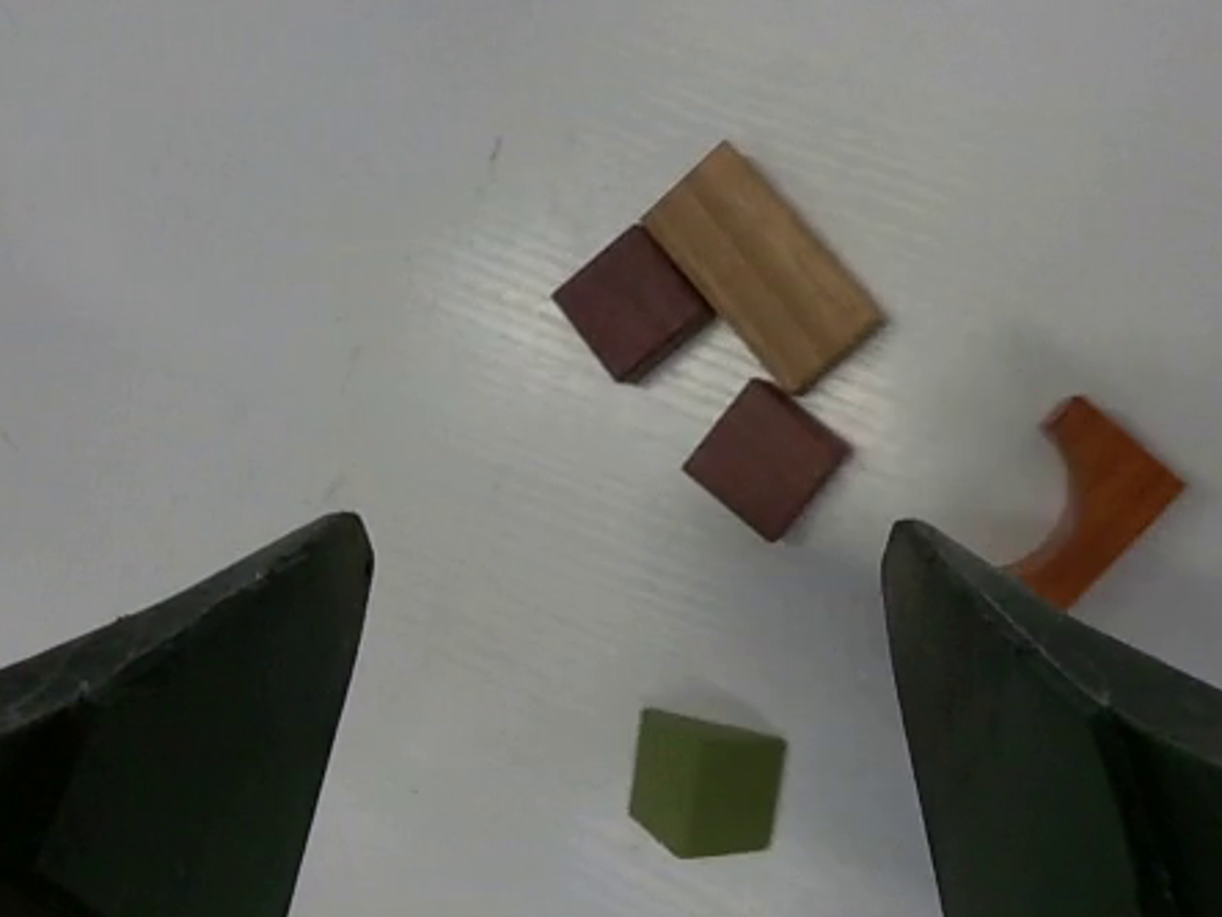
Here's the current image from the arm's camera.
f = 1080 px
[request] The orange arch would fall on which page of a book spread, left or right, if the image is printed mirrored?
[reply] Left
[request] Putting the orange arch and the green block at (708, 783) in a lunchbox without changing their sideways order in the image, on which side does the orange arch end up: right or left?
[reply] Right
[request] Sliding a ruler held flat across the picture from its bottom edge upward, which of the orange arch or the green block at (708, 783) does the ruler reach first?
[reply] The green block
